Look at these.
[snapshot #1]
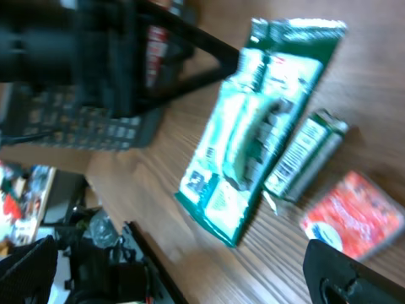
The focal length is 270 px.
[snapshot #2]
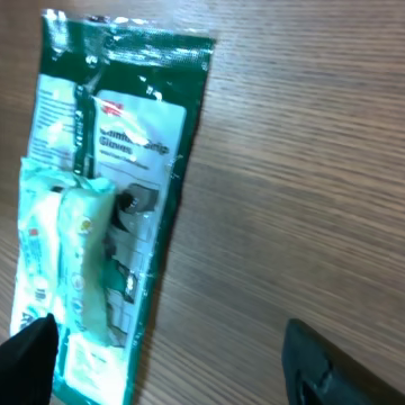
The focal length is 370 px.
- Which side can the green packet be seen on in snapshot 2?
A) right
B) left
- B
